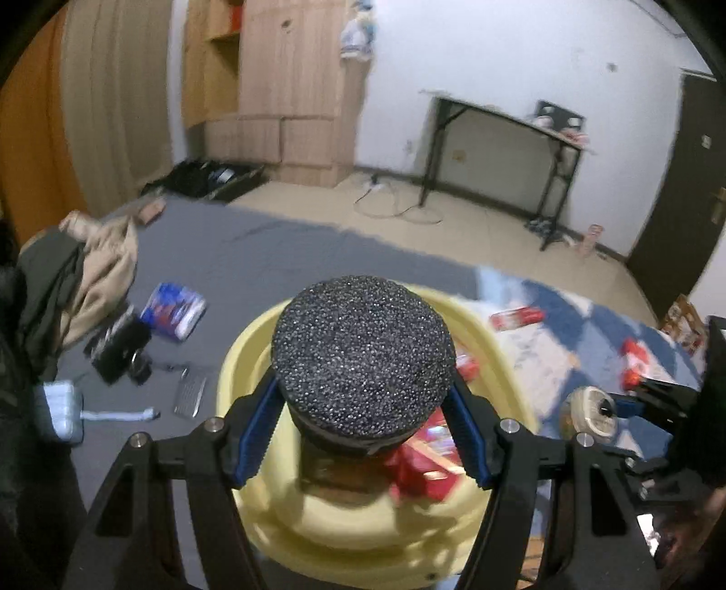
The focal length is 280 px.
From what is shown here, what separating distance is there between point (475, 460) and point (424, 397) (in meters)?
0.025

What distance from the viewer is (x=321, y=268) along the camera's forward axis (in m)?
0.353

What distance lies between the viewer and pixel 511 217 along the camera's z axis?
69.34 inches

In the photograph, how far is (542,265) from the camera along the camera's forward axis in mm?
1355

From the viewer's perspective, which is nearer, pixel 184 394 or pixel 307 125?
pixel 184 394

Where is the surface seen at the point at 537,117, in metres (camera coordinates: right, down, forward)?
(1.099, -1.121, 1.179)

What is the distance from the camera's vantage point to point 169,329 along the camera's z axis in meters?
0.254

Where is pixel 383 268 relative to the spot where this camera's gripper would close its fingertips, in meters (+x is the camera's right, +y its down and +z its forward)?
(0.031, -0.074, 0.234)

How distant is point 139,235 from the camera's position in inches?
14.39

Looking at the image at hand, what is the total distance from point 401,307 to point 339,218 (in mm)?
1400

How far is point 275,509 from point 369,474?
7.9 cm

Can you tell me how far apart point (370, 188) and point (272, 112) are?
0.839 meters

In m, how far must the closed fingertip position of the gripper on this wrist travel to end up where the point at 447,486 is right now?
0.115

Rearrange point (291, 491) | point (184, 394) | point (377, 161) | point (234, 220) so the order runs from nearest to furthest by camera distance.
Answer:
point (291, 491), point (184, 394), point (234, 220), point (377, 161)

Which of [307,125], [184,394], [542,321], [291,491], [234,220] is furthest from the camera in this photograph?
[307,125]

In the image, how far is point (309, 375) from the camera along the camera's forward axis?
7.7 cm

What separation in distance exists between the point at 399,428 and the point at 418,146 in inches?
81.91

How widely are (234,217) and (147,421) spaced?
345mm

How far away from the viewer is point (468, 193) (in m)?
1.852

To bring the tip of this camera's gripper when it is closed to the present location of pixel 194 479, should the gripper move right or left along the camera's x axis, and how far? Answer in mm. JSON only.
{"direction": "left", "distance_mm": 39}

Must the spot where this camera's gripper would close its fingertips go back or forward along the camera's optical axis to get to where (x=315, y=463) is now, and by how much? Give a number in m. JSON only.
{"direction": "forward", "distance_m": 0.060}

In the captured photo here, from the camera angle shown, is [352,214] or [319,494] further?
[352,214]

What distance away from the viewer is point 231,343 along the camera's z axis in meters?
0.267

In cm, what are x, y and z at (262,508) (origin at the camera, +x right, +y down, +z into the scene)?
(-7.0, 15.0, 14.9)

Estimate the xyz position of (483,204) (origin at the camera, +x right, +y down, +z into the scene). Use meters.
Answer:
(0.919, -0.703, 1.844)

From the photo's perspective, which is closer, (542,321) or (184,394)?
(184,394)

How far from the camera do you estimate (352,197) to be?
163.5 cm
